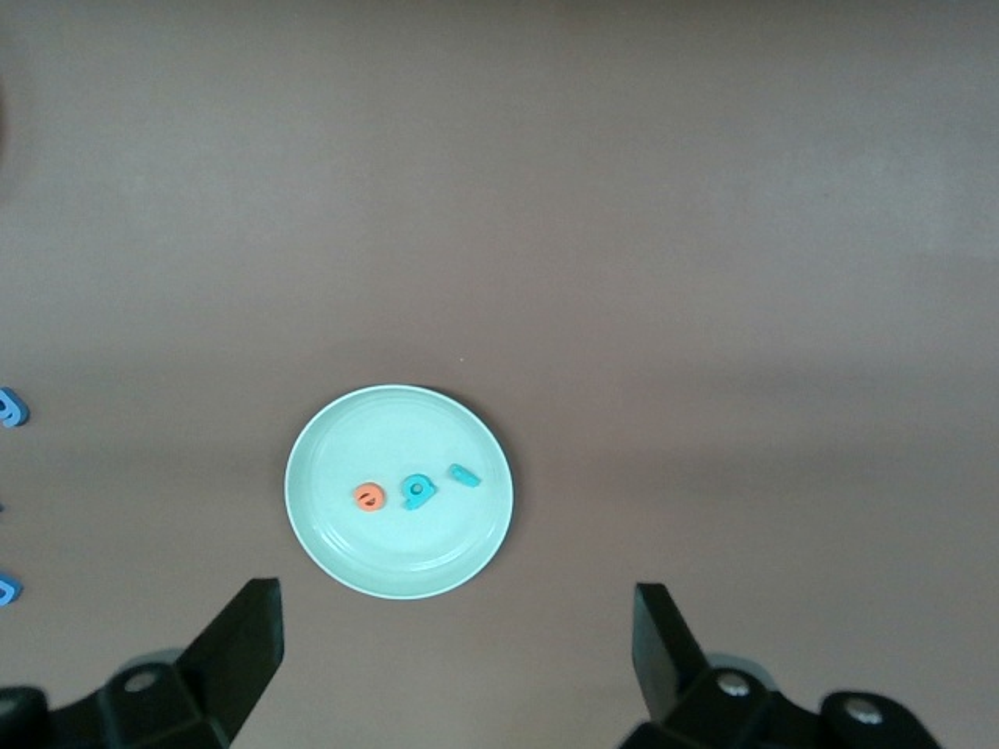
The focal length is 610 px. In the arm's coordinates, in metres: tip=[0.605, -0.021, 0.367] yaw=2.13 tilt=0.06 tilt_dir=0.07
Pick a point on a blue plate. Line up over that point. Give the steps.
Blue plate: at (380, 436)
Spot straight below the gripper: (498, 374)
Gap right in the image: about -0.106 m
Gap up in the image: about -0.054 m
Image right, in the arm's axes = (cos(yaw), sin(yaw)) = (cos(2.13), sin(2.13)) = (-0.531, 0.848)
Image up, in the arm's axes = (-sin(yaw), cos(yaw)) = (-0.848, -0.531)
Move = gap right * image right + gap up * image up = -0.106 * (-0.531, 0.848) + (-0.054) * (-0.848, -0.531) = (0.102, -0.061) m
Goal = tip + move = (0.605, -0.021) + (0.102, -0.061) = (0.707, -0.082) m
Length of the move = sqrt(0.102^2 + (-0.061)^2) = 0.119 m
Lined up before moving (within 0.02 m)? 0.119 >= 0.02, so no
